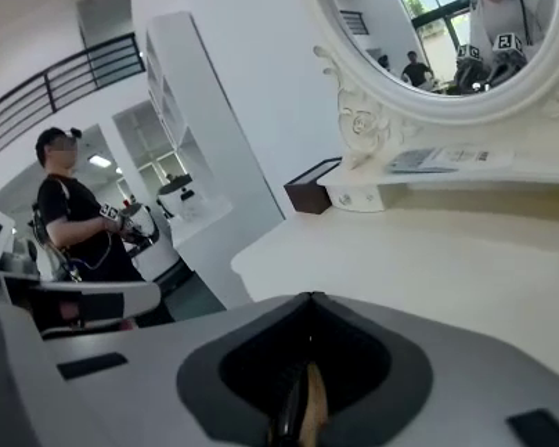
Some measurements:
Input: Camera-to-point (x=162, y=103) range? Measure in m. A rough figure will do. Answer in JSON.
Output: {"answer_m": 1.19}
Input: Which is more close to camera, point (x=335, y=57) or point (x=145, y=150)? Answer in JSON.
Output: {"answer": "point (x=335, y=57)"}
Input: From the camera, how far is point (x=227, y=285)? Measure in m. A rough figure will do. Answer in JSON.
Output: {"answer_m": 1.14}
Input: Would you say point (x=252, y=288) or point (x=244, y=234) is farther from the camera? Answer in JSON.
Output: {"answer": "point (x=244, y=234)"}
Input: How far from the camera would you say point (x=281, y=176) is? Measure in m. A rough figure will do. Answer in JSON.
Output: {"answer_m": 0.99}
